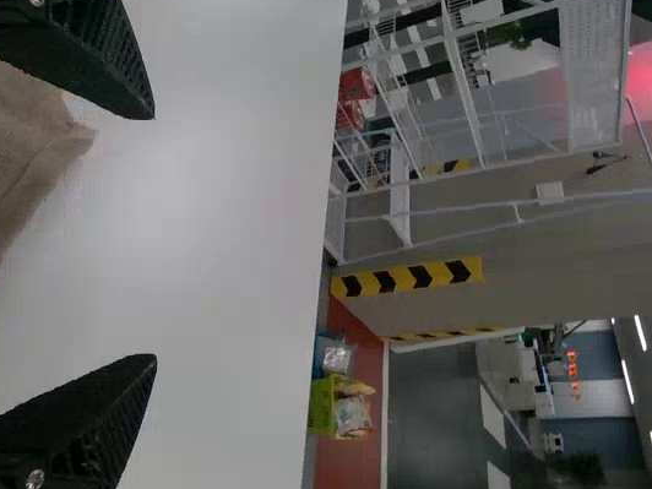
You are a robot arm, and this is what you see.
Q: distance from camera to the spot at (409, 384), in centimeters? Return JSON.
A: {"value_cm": 363.9}
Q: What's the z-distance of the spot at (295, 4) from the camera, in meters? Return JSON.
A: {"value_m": 0.755}
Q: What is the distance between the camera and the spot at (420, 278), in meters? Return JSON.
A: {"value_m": 2.415}
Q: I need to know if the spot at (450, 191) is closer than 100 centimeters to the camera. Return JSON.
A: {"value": false}
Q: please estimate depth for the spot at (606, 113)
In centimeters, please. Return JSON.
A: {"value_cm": 171.5}
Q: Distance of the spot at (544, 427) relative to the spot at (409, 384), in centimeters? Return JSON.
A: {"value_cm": 1113.2}
